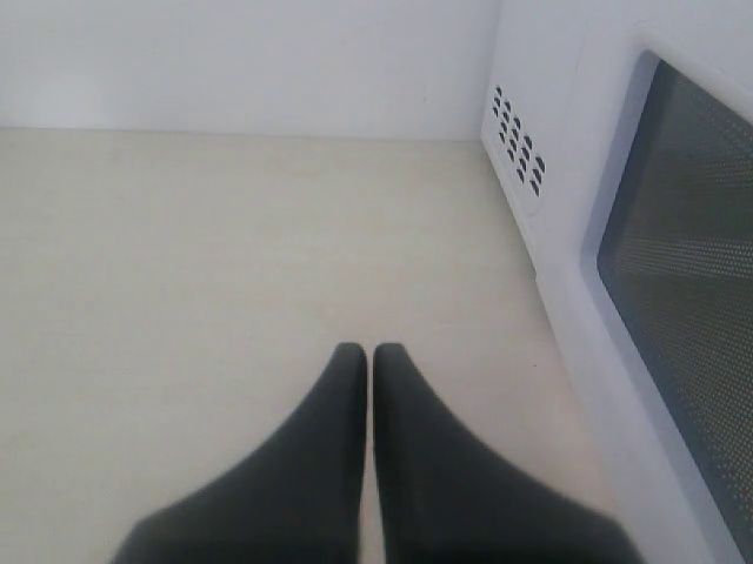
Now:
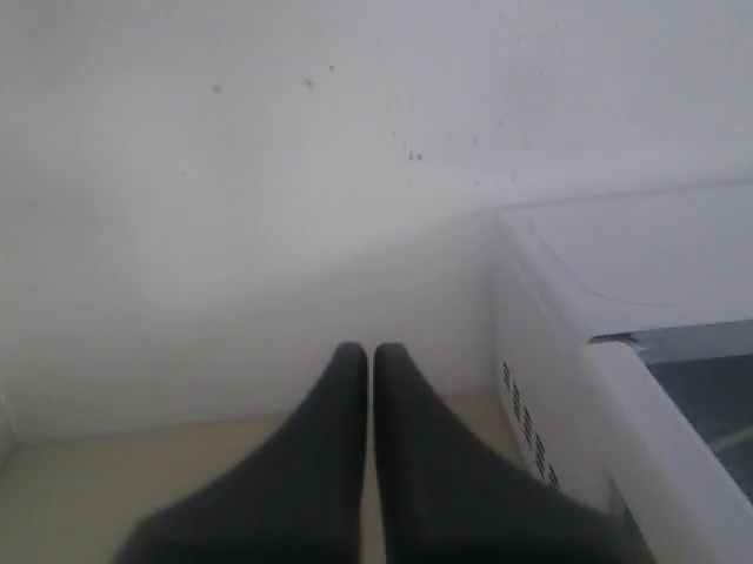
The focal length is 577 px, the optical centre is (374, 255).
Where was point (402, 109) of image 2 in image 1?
out of view
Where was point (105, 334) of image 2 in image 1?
out of view
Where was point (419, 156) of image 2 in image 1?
out of view
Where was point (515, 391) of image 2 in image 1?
[506, 108]
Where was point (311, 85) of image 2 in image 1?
out of view
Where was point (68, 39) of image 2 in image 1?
out of view
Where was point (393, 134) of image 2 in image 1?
out of view
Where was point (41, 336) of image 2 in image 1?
out of view
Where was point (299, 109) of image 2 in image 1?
out of view
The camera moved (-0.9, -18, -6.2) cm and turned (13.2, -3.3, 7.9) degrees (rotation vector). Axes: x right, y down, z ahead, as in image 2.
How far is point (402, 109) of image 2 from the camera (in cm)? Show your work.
In image 1: out of view, so can't triangulate
Depth by eye ≈ 58.4 cm
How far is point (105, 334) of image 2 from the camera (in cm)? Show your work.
In image 1: out of view, so can't triangulate
Depth by eye ≈ 68.8 cm
